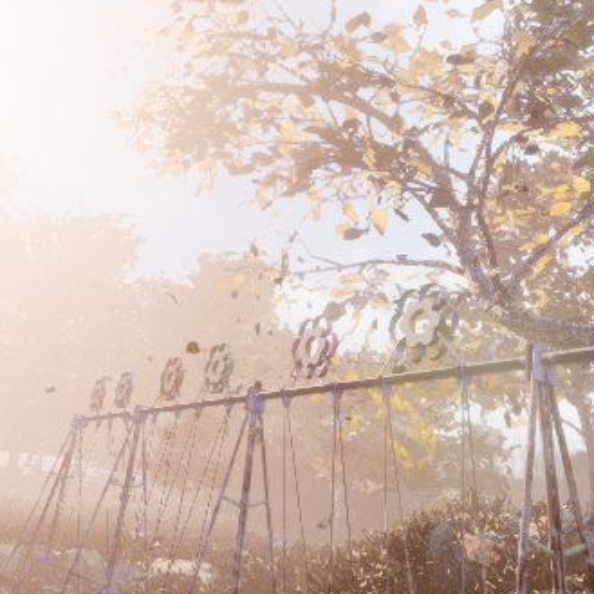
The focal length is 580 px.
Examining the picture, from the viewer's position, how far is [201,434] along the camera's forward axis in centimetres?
4518

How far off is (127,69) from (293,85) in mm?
8105

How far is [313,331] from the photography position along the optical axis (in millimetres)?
10538

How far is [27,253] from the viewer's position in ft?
232

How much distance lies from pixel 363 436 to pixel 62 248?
4459 centimetres

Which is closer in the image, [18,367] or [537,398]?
[537,398]

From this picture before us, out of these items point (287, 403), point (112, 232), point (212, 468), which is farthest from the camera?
point (112, 232)

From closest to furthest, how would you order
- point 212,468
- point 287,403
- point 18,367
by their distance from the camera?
point 287,403 → point 212,468 → point 18,367

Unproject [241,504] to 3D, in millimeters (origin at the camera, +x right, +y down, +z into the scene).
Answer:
(-1087, 3712, 10950)

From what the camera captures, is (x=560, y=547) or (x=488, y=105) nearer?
(x=560, y=547)

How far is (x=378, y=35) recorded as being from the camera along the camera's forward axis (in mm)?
19235

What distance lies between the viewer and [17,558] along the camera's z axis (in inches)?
991

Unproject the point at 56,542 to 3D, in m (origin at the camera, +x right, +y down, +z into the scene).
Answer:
(-11.13, 11.08, 26.87)

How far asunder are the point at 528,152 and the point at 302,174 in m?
7.79

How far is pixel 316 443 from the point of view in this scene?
207 ft

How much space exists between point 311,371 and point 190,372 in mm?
49059

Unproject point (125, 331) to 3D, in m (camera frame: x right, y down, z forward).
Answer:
(-22.70, 4.13, 74.58)

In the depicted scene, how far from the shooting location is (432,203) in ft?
65.6

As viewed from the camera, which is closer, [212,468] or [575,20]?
[575,20]

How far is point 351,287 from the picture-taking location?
99.8ft

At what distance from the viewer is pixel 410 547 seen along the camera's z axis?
16062mm

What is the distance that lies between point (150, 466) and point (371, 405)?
22.7 meters

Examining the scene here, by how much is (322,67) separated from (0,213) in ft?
233
